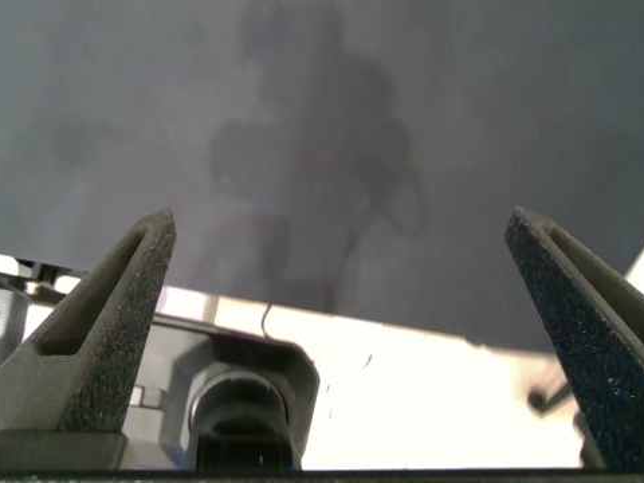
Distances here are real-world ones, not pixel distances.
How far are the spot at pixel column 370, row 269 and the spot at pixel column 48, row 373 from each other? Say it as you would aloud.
two hundred eighty-four millimetres

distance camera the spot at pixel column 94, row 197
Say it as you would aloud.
two hundred ninety-six millimetres

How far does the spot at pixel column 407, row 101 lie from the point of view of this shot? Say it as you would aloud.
two hundred eighty-one millimetres

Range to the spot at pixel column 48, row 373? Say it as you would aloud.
sixty-eight millimetres

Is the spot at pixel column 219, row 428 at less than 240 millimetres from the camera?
no

